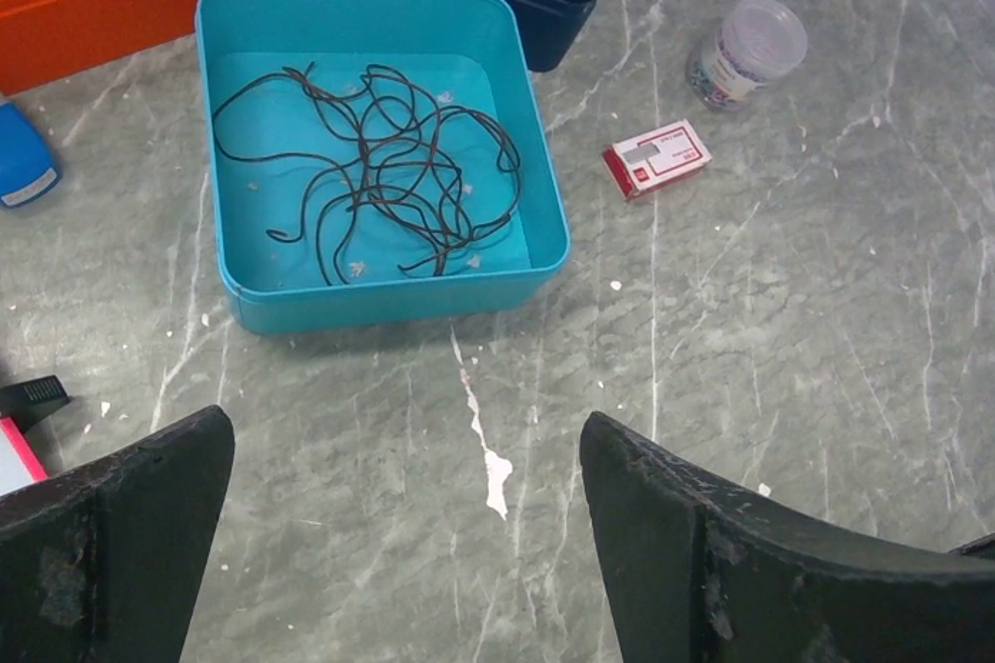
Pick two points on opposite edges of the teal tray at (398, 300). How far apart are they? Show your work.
Physical size ≈ 19.3 cm
Edges: (212, 169), (545, 138)
Apparent size = √((545 - 212)² + (169 - 138)²) = 334 px
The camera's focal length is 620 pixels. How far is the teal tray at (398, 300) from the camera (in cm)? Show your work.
Depth = focal length × physical size / apparent size = 620 × 19.3 / 334 = 35.8 cm
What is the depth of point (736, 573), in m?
0.074
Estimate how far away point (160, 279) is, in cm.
33.8
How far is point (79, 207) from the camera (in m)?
0.338
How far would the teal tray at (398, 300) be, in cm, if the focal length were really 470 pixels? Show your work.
Depth = focal length × physical size / apparent size = 470 × 19.3 / 334 = 27.2 cm
